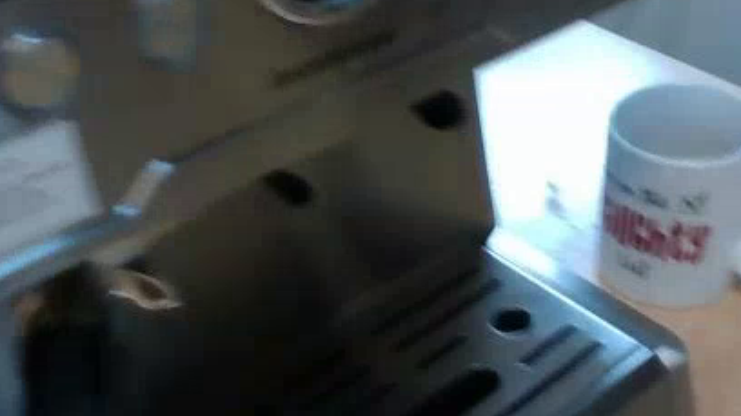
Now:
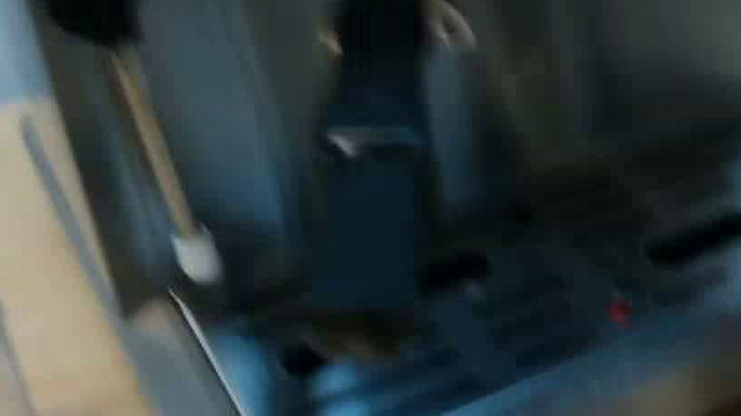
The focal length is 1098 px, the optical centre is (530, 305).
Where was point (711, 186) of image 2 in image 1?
[449, 343]
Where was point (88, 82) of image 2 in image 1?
out of view
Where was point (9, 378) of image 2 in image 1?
out of view
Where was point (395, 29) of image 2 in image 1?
[75, 369]
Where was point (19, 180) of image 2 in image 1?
out of view
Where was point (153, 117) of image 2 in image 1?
out of view
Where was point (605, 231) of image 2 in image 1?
[347, 415]
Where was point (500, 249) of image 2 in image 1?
out of view
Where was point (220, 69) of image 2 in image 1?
out of view
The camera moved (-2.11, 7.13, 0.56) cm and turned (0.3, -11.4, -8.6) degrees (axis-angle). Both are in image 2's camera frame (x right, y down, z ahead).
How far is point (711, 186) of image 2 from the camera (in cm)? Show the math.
Same point in image 1: (449, 343)
Lens distortion: small
Without the rotation = (449, 343) rotated by (-0.3, 11.4, 8.6) degrees = (662, 353)
Disparity in y = 353 - 186 = 167 px
Pixels from centre = 353 - 305 = 48 px
Depth = (focal length * move down - pixels from centre * move ahead) / disparity = (1098 * 7.13 - 48 * 0.56) / 167 = (7828.74 - 26.88) / 167 = 7801.86 / 167 = 46.7 cm
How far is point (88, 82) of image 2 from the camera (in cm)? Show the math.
Same point in image 1: out of view, so can't triangulate
Depth: about 35.9 cm
